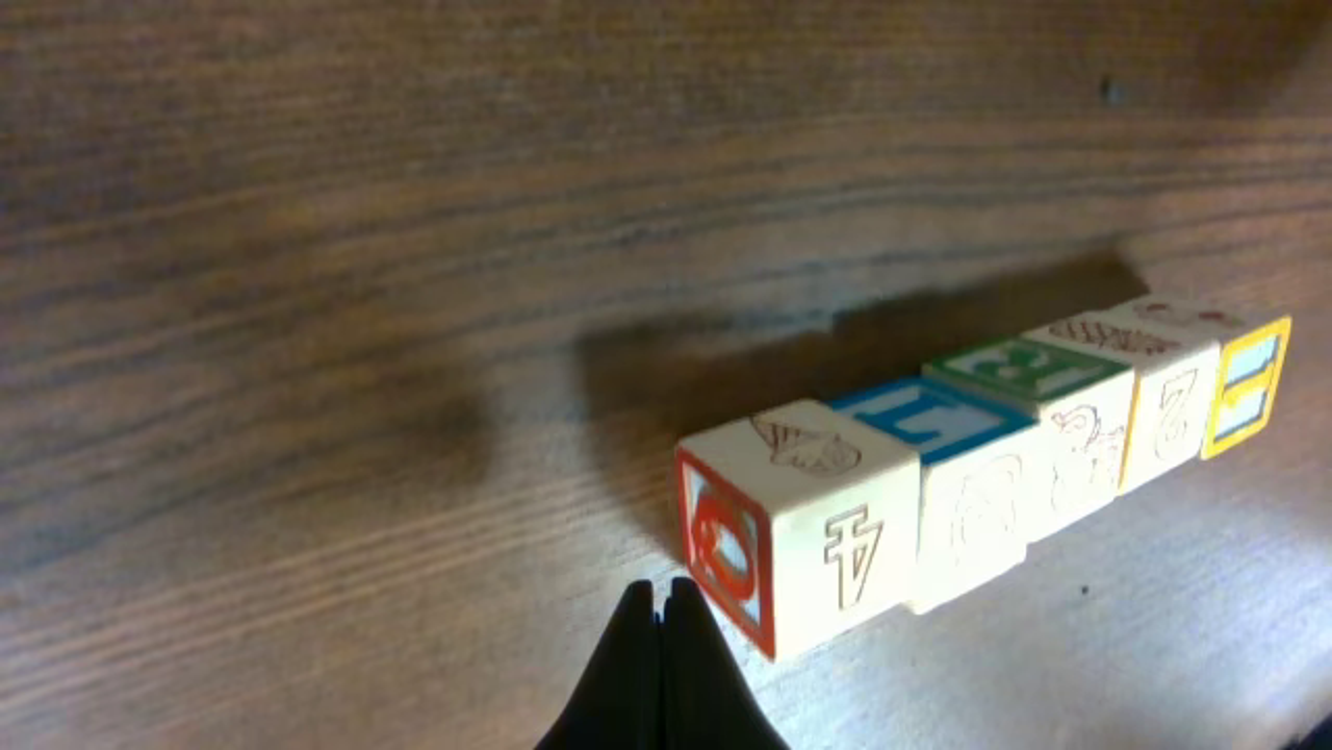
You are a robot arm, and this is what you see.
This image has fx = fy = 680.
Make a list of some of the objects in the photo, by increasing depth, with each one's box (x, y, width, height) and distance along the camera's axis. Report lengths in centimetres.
- wooden alphabet block: [676, 400, 244, 258], 10.1 cm
- wooden alphabet block: [830, 379, 221, 236], 11.6 cm
- wooden alphabet block: [924, 338, 210, 204], 12.8 cm
- wooden alphabet block: [1024, 312, 196, 182], 14.0 cm
- wooden alphabet block: [1111, 296, 181, 162], 15.4 cm

